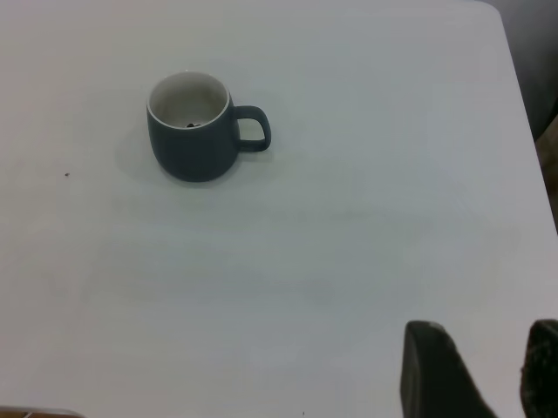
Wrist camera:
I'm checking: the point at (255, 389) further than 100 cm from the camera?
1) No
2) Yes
1
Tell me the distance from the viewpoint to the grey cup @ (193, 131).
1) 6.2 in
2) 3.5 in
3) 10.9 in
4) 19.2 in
4
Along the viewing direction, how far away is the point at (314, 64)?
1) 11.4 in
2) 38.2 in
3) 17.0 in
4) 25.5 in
4
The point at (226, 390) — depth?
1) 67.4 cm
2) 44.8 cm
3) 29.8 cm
2
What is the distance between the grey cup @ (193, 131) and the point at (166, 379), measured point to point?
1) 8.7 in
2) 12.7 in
1
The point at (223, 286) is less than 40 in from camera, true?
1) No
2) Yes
2
